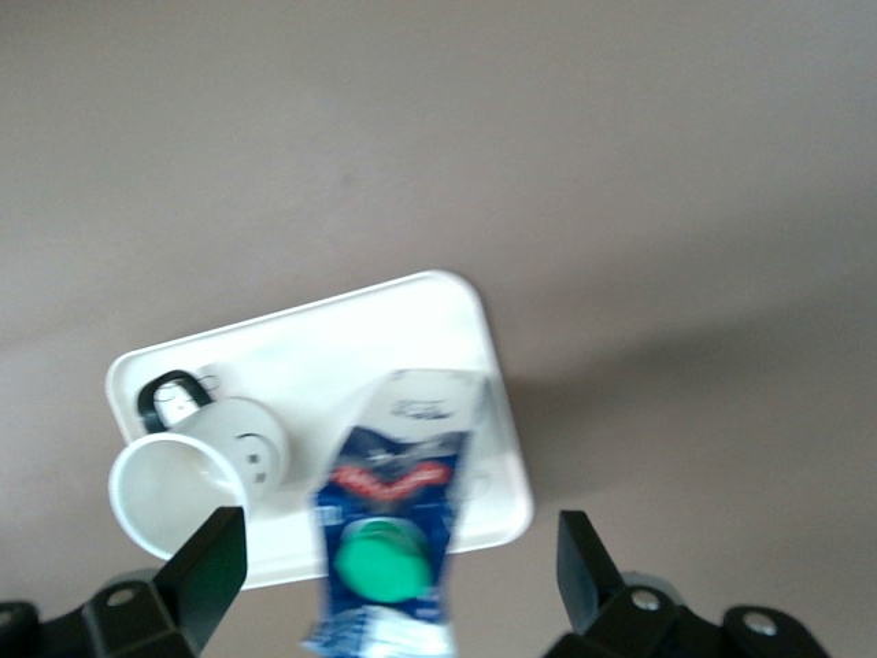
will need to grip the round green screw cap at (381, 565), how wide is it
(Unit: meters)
0.035 meters
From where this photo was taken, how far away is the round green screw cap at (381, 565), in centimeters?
21.4 centimeters
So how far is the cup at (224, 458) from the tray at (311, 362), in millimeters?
96 millimeters
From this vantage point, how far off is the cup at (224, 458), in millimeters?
350 millimeters
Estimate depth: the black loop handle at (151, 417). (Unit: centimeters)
37.2 centimeters
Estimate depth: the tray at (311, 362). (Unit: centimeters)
41.0 centimeters
